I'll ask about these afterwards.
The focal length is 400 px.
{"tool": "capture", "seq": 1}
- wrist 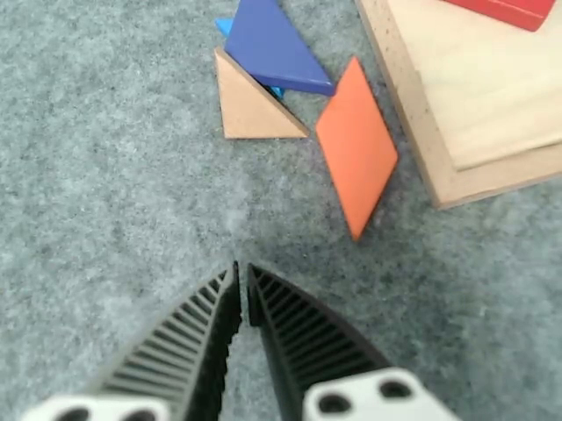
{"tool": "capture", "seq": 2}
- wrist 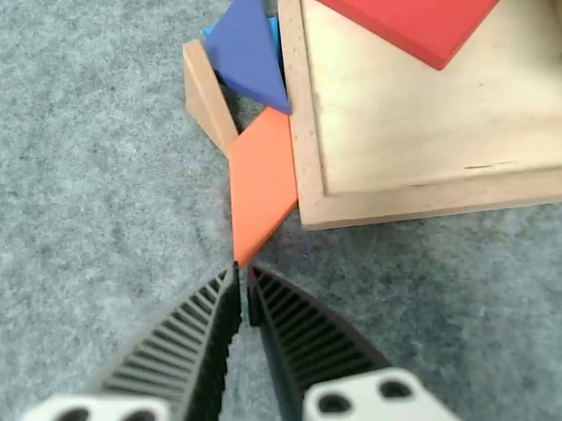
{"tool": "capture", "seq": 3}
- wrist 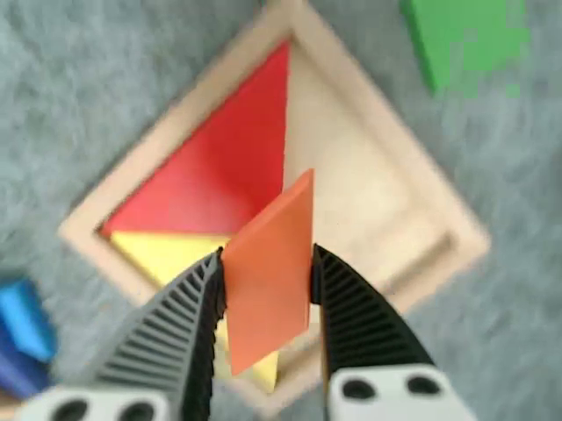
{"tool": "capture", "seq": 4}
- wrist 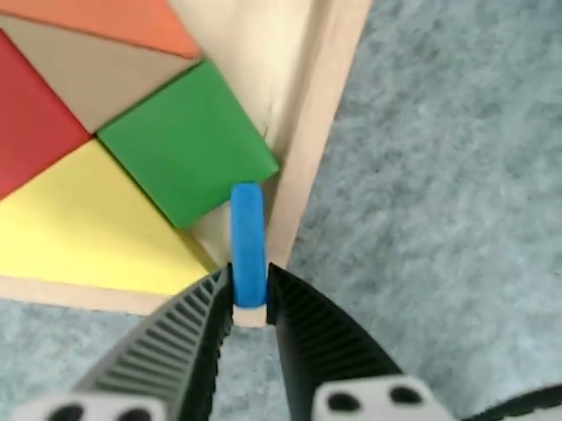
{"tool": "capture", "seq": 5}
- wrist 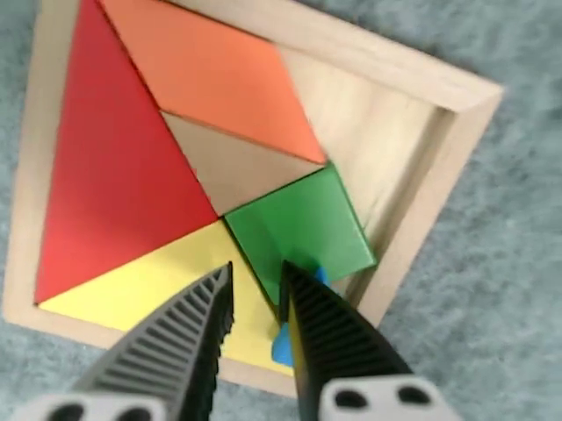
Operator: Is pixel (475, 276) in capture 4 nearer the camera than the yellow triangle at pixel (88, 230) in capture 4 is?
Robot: No.
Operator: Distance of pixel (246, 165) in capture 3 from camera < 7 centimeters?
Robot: No.
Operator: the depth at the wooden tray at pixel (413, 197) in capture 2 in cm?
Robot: 13.4 centimeters from the camera.
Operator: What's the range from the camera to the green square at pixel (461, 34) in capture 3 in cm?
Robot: About 12.4 centimeters.
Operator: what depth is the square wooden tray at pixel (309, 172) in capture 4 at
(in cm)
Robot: I'd say 10.3 centimeters.
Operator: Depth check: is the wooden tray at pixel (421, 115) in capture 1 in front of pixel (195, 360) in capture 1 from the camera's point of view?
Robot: No.
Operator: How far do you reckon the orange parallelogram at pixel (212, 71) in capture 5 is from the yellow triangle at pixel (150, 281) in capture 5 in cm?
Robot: Roughly 6.2 centimeters.
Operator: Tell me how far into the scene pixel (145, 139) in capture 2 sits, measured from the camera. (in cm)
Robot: 16.0 centimeters.
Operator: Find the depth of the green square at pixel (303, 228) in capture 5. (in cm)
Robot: About 10.8 centimeters from the camera.
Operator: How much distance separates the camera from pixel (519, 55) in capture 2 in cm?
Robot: Depth: 14.3 centimeters.
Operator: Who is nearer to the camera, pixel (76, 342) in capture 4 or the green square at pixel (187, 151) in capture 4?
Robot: The green square at pixel (187, 151) in capture 4 sits closer.
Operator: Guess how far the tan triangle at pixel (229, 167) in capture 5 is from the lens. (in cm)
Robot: About 10.1 centimeters.
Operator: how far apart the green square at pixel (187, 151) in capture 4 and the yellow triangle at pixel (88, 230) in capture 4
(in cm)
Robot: My estimate is 3.6 centimeters.
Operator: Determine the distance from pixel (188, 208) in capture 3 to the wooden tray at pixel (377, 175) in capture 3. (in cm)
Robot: Estimated: 6.9 centimeters.
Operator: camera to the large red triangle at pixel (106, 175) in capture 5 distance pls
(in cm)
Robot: The large red triangle at pixel (106, 175) in capture 5 sits about 10.1 centimeters away.
